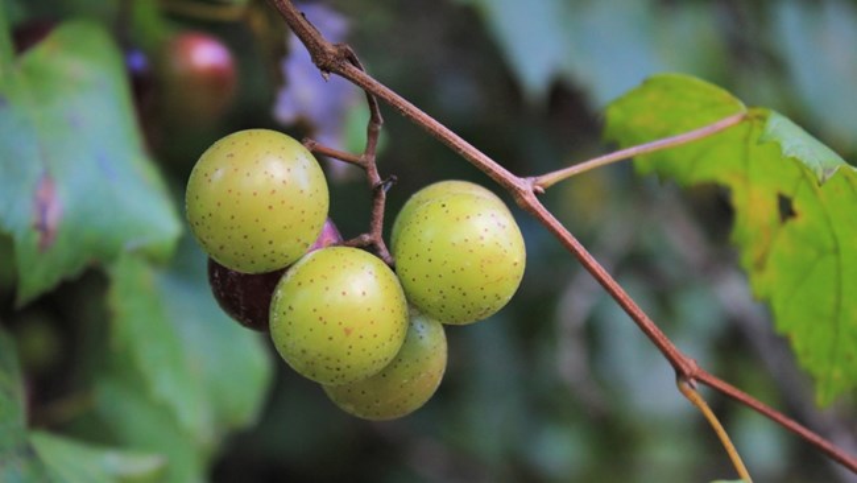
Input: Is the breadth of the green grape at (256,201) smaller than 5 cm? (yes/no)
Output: Yes.
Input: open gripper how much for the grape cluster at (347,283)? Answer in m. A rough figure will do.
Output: 0.05 m.
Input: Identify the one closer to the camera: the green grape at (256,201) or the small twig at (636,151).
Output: The green grape.
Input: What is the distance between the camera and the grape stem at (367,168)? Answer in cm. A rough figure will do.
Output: 27 cm.
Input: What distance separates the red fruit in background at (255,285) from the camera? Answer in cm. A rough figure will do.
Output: 27 cm.
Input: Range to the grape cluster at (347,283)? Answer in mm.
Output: 257 mm.
